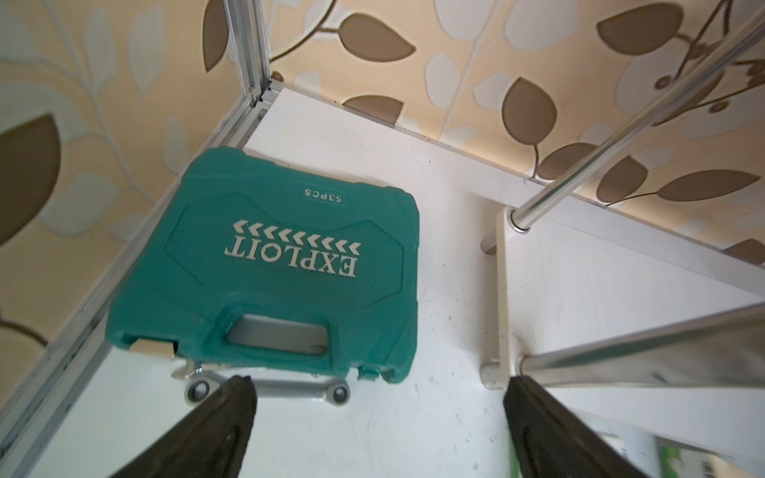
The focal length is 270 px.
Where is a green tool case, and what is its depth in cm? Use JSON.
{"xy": [272, 241], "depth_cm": 24.8}
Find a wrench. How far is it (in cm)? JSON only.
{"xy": [330, 390], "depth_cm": 24.9}
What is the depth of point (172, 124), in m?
0.32
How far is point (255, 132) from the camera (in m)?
0.37
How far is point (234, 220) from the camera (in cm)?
24.9
